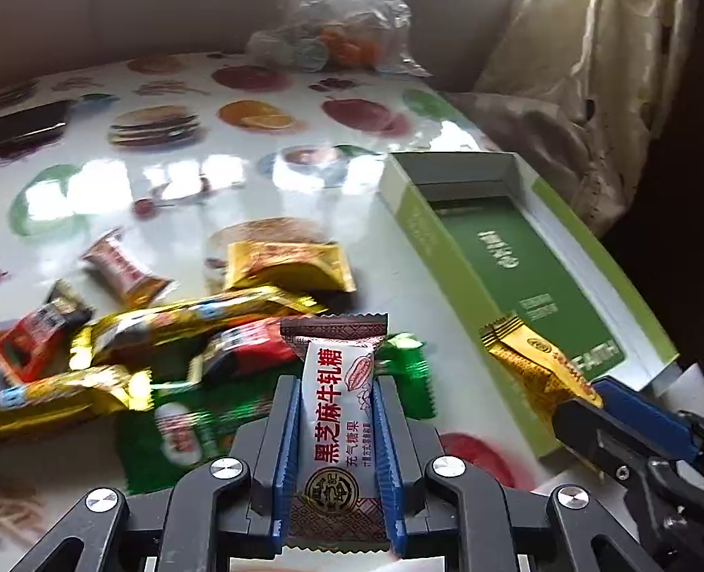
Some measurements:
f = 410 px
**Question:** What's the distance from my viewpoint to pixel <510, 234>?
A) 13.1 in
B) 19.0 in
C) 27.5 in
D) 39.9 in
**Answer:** A

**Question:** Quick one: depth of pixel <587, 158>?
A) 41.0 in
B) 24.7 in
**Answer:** B

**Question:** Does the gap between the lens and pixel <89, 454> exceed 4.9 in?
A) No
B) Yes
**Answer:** B

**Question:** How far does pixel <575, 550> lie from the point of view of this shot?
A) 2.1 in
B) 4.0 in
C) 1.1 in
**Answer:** A

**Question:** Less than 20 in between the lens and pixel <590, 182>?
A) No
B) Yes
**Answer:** A

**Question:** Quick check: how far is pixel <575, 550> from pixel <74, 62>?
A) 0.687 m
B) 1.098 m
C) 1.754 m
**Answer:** A

